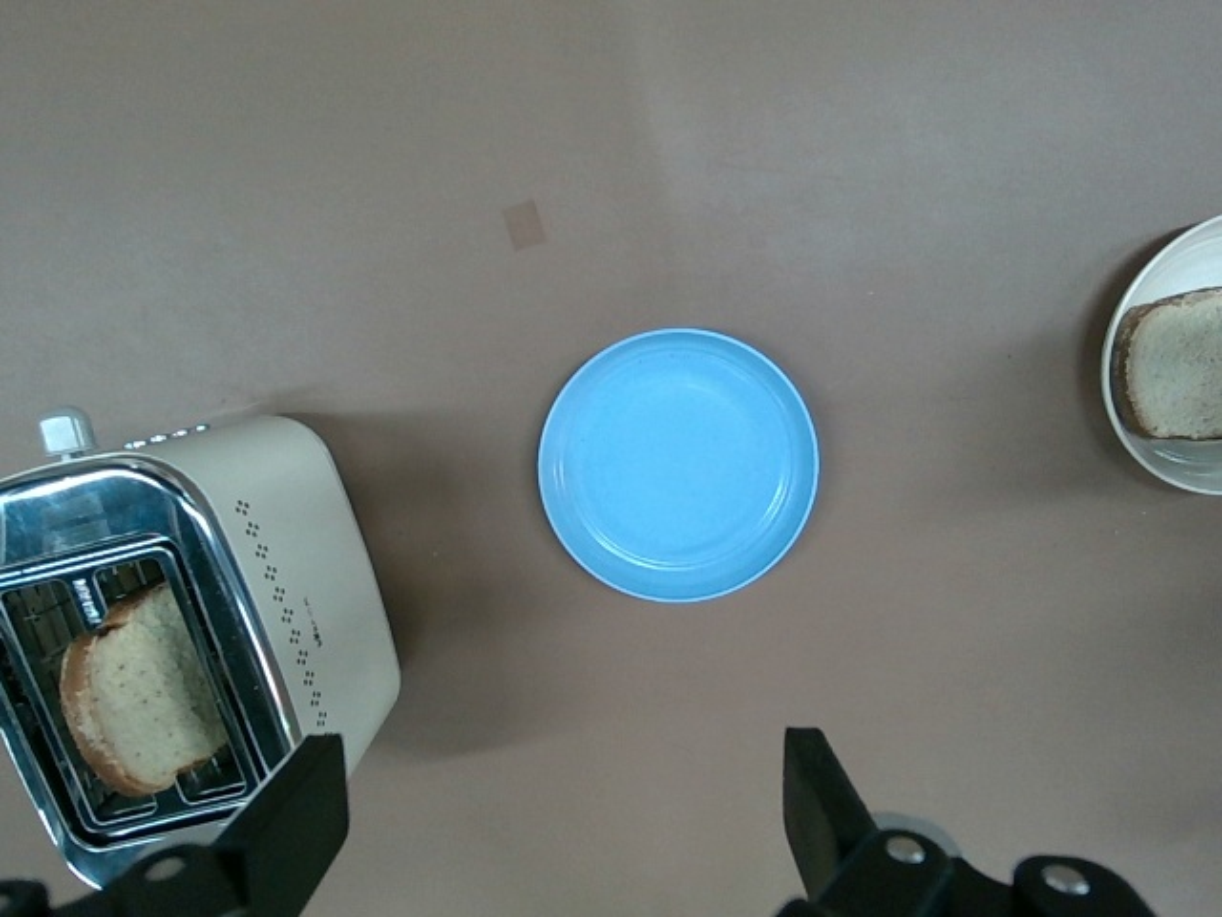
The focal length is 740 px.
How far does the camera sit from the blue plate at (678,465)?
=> about 54.3 cm
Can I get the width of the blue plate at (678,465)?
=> about 20.2 cm
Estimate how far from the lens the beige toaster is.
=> about 43.5 cm
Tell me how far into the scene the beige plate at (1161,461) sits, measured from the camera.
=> about 53.1 cm
